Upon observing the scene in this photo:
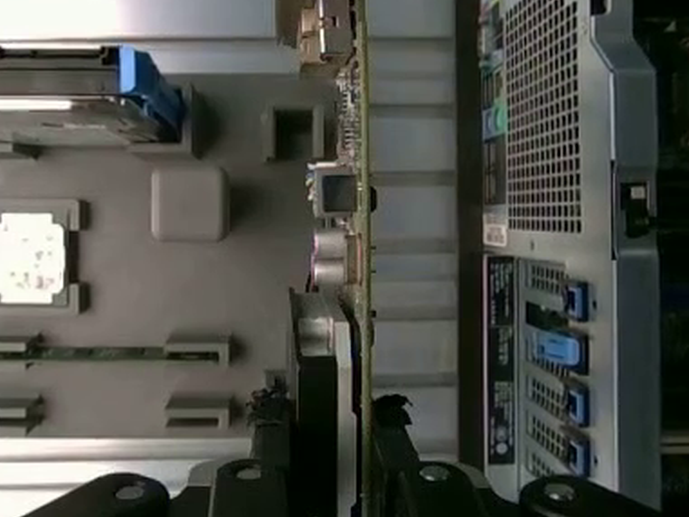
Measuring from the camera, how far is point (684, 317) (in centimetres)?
42.3

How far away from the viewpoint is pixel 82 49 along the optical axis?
252 mm

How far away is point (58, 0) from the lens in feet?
1.297

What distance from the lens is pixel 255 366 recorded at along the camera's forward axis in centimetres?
41.1

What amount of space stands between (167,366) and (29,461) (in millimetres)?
113

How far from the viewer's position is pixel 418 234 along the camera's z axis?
1.385 feet

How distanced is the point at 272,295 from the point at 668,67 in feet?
0.855

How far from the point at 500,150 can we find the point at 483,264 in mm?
68

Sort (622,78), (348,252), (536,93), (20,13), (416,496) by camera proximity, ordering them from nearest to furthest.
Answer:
(416,496) → (348,252) → (622,78) → (536,93) → (20,13)

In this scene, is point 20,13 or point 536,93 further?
point 20,13

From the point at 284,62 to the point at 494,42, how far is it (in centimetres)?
11.9

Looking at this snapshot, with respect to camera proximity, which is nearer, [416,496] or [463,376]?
[416,496]

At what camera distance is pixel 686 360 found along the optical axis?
0.426 meters

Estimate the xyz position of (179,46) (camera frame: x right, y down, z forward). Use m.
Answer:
(-0.096, -0.124, 0.403)

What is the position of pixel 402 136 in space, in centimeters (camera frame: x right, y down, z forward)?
(3.3, -7.2, 41.8)

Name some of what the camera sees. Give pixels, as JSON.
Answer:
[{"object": "gpu", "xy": [335, 223]}]

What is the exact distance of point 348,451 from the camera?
139 millimetres

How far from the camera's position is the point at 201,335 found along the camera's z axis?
1.333 feet
